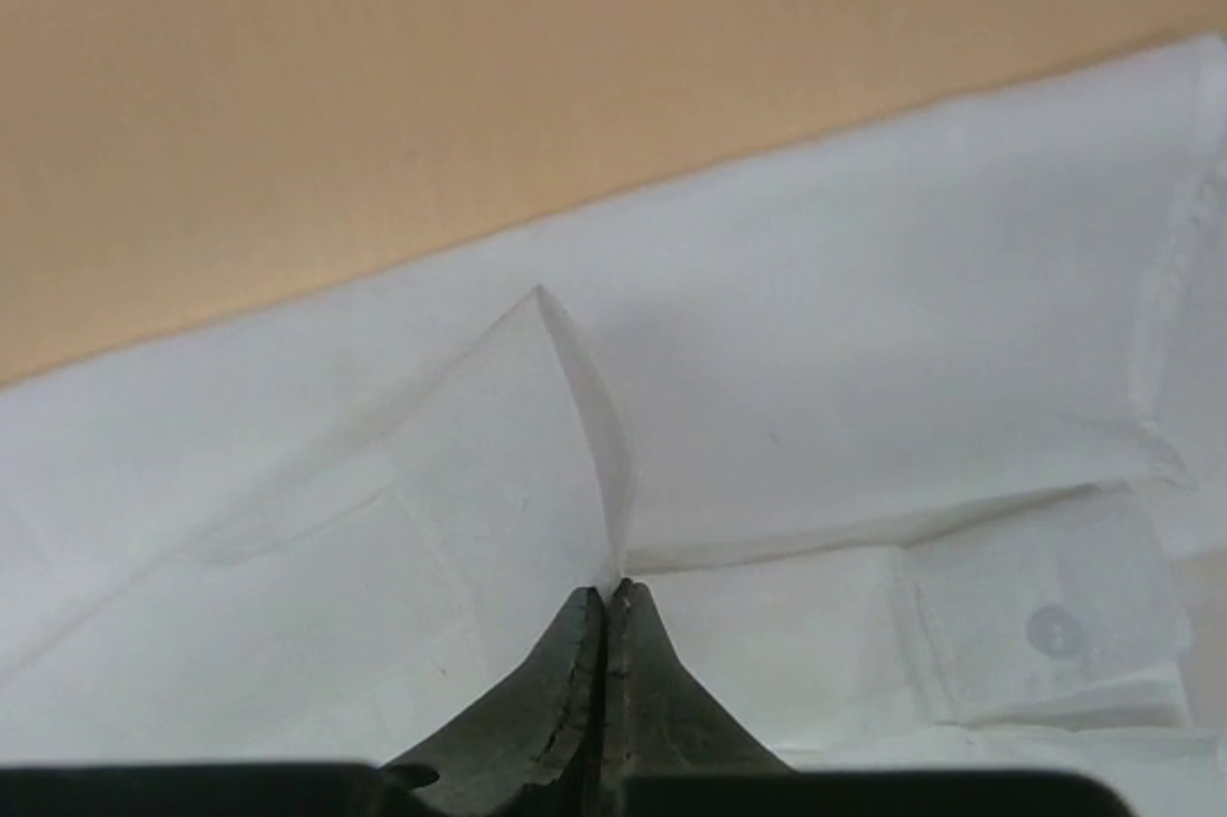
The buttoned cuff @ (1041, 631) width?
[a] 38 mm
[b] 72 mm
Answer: [b]
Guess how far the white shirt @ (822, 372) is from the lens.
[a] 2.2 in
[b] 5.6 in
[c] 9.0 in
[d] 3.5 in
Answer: [c]
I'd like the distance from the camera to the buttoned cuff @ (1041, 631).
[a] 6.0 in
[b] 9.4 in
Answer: [b]
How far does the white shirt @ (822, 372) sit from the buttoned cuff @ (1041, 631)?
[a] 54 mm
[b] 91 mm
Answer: [b]
